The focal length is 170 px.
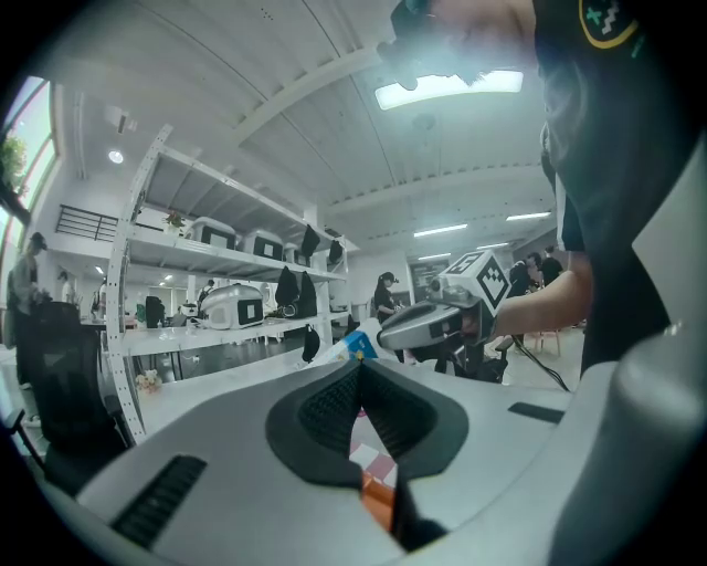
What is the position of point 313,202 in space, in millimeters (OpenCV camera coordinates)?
(-663, -1227, 2460)

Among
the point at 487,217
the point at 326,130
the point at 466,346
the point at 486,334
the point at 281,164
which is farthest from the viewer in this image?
the point at 487,217

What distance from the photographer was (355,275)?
18.144 ft

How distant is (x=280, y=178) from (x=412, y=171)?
1.887 metres

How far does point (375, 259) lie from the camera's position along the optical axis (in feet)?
17.816

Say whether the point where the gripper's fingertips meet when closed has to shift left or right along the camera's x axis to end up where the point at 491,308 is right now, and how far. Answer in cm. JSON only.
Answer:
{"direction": "right", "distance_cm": 16.5}

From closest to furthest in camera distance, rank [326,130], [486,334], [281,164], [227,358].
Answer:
[486,334], [326,130], [281,164], [227,358]

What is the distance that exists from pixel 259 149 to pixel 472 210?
421.3 centimetres

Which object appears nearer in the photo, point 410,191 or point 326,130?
point 326,130

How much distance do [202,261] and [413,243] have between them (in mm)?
5467

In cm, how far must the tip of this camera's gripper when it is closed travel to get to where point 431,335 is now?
11.1

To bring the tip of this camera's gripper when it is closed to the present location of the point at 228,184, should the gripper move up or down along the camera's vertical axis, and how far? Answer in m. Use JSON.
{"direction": "up", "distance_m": 0.602}

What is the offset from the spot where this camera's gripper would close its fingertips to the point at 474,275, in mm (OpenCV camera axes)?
(141, -59, 72)

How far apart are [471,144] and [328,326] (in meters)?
3.233

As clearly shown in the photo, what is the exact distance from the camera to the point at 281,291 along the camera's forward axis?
1039 mm

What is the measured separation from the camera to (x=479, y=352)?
0.199 meters

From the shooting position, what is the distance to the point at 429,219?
3.701m

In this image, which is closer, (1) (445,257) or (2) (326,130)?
(2) (326,130)

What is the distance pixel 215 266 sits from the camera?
96.1 centimetres

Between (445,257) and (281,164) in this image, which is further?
(445,257)

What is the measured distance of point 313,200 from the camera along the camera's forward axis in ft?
8.082

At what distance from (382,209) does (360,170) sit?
1.148m

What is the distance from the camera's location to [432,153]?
1.794 m

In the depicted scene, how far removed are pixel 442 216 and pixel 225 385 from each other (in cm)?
456.6

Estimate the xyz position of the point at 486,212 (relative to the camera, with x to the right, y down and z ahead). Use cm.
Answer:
(323.6, -166.3, 331.9)

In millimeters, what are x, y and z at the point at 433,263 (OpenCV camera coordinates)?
(2681, -568, 5377)

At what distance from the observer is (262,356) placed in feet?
8.795
